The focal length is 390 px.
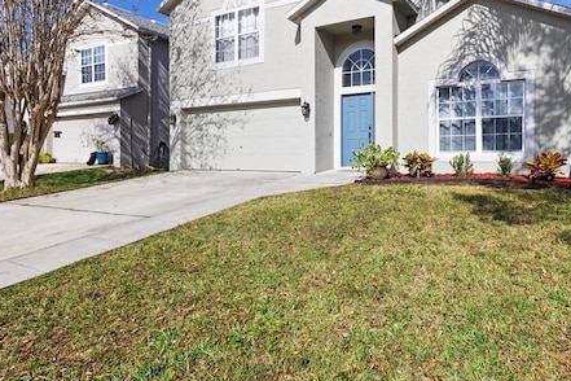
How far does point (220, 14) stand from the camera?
13622 mm

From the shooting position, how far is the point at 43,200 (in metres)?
9.83

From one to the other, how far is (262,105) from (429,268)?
32.5 ft

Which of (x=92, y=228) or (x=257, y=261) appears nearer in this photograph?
(x=257, y=261)

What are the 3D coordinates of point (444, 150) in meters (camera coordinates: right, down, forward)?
(4.19, -1.03, 9.75)

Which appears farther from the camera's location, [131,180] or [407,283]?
[131,180]

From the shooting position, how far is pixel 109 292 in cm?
427

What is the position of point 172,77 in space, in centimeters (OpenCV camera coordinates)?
(-407, -422, 1487)

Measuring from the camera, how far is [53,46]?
10.5 m

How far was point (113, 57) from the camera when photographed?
17.9m

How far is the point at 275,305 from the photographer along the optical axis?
12.1 feet

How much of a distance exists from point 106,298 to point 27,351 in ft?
2.65

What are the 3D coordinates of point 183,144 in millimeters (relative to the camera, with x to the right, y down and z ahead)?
(-3655, -1723, 14884)

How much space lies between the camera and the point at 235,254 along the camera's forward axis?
4.98 meters

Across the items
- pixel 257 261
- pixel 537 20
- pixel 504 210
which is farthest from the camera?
pixel 537 20

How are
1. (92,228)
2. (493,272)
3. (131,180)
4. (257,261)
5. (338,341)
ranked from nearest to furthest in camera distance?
(338,341) < (493,272) < (257,261) < (92,228) < (131,180)

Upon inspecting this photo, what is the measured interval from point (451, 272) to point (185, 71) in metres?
12.9

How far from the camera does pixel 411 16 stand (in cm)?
1092

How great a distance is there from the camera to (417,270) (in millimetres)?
4058

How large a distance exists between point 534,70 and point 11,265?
34.3ft

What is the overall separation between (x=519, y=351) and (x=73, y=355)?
330 centimetres

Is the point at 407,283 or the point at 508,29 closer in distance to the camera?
the point at 407,283

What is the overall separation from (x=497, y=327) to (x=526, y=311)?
14.9 inches
